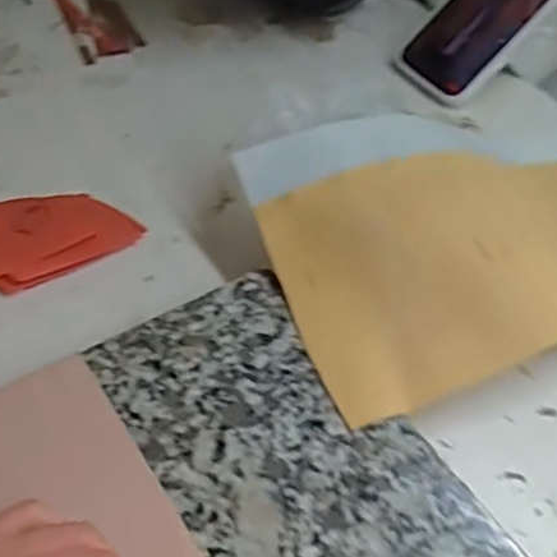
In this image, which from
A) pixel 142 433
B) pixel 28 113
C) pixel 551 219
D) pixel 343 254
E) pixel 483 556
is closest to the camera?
pixel 483 556

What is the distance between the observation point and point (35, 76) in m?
0.640

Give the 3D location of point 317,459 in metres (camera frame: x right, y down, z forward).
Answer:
(0.019, 0.088, 0.366)

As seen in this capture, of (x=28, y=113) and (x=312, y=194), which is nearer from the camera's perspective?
(x=312, y=194)

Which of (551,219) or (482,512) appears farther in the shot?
(551,219)

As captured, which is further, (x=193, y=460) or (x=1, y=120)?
(x=1, y=120)

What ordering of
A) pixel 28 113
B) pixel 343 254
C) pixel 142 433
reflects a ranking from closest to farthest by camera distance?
1. pixel 142 433
2. pixel 343 254
3. pixel 28 113

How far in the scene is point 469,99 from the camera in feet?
1.980

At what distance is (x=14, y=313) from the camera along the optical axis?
457mm

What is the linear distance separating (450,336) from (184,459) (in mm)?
160

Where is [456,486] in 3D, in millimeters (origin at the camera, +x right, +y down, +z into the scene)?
(86, 100, 358)

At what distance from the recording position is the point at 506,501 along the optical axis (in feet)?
1.244

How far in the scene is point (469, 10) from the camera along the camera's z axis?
0.629 m

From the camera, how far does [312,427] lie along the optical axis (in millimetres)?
378

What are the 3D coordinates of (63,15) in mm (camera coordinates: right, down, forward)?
(-195, -238, 676)

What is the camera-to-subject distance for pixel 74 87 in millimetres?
633

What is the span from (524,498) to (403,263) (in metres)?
0.139

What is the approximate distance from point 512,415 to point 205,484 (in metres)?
0.175

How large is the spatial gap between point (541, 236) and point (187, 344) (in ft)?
0.756

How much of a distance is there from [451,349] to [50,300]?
0.244m

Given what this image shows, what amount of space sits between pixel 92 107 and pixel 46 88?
4.1cm

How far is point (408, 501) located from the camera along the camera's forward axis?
352 millimetres

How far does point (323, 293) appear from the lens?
0.420 meters
